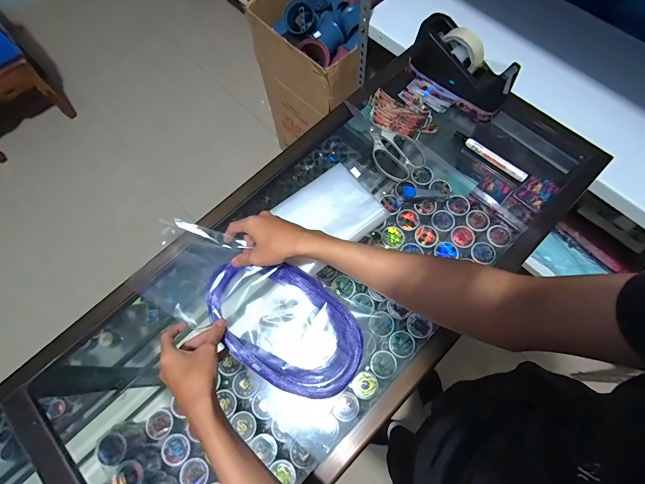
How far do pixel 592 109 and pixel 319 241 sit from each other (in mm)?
752

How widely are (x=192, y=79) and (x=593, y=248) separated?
87.15 inches

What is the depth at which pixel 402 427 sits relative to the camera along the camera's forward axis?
1206 mm

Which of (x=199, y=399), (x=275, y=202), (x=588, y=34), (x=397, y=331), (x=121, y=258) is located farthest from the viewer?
(x=121, y=258)

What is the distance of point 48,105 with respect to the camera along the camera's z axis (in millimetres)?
1714

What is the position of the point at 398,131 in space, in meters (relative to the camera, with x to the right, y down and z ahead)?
(0.146, -0.213, 0.638)

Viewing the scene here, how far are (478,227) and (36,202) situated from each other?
8.647ft

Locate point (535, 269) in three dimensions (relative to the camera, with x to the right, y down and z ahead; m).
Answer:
(0.652, 0.084, 1.019)

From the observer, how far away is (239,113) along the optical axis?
203.4 cm

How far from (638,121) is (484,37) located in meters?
0.386

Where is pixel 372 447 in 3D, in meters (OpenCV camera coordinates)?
(0.172, 0.714, 1.154)

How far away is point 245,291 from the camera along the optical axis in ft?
1.698

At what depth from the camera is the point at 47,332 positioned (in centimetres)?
210.7

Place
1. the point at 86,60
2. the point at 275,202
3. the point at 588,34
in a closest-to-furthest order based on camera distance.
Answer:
the point at 588,34 < the point at 275,202 < the point at 86,60

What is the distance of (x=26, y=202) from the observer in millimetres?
2123

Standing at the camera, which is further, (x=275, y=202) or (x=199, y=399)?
(x=275, y=202)

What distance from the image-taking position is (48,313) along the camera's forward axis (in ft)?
6.956

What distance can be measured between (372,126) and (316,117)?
58.4 centimetres

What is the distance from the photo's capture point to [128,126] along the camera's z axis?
97.32 inches

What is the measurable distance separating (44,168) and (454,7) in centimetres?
257.0

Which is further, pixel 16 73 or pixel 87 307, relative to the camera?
pixel 87 307

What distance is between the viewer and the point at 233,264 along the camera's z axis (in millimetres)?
511

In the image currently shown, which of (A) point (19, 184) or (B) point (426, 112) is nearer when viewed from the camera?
(B) point (426, 112)
